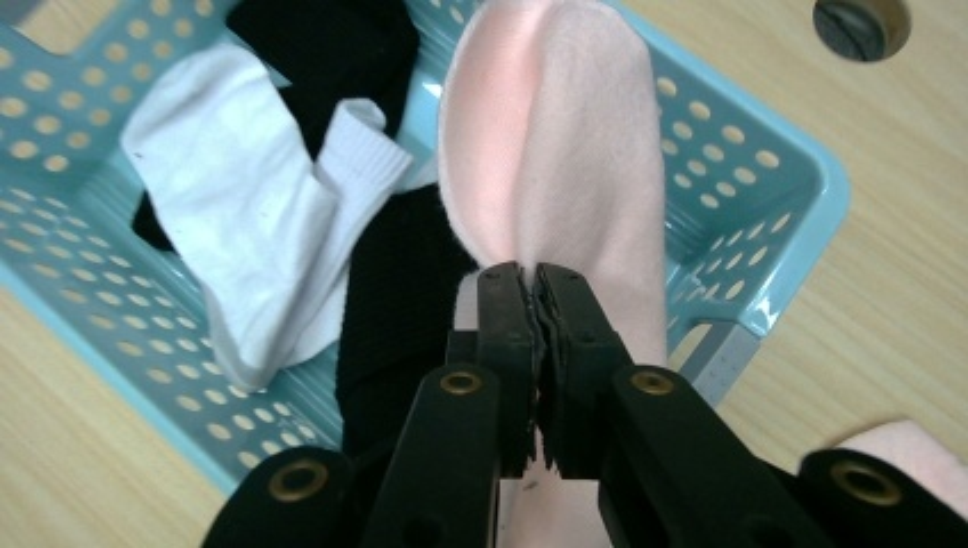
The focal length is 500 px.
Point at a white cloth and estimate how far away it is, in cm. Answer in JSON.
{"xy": [268, 213], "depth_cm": 21.6}
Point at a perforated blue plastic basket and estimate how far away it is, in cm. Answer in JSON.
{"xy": [756, 181], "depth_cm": 19.1}
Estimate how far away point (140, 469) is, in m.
0.237
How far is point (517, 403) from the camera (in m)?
0.079
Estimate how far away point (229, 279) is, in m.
0.219
